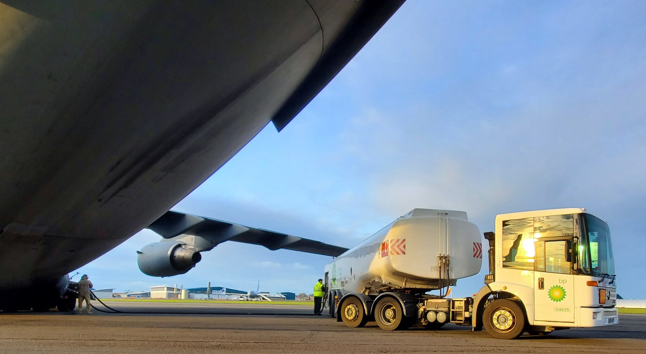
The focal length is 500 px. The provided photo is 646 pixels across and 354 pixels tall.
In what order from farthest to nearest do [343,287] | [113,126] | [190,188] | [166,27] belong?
[343,287] → [190,188] → [113,126] → [166,27]

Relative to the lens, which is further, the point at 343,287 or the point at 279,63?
the point at 343,287

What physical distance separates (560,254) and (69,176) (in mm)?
8765

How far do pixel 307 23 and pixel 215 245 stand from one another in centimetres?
1098

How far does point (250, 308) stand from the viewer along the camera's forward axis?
88.8 ft

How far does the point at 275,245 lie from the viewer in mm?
19385

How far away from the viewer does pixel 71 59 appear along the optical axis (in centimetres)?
672

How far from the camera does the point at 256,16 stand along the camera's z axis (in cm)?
672

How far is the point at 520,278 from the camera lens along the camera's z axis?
29.7 ft

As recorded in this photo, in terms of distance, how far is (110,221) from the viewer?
37.6 ft

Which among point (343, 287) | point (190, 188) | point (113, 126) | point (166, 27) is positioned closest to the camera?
point (166, 27)

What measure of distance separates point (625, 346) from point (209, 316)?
1088cm

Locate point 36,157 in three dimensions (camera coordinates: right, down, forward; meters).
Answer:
(-4.73, -0.33, 8.19)

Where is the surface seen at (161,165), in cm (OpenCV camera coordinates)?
(-321, -23, 986)

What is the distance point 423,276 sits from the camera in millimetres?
10911

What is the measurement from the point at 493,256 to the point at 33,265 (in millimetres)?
10794

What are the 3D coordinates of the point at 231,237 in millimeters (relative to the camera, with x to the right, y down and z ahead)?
(-3111, 2052, 16841)

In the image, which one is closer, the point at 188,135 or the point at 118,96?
the point at 118,96

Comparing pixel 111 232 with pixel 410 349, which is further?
pixel 111 232

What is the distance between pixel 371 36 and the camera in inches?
324

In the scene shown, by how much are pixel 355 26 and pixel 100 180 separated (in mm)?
5511

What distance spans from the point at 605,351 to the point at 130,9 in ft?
27.2

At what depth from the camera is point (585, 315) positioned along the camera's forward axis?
27.0ft
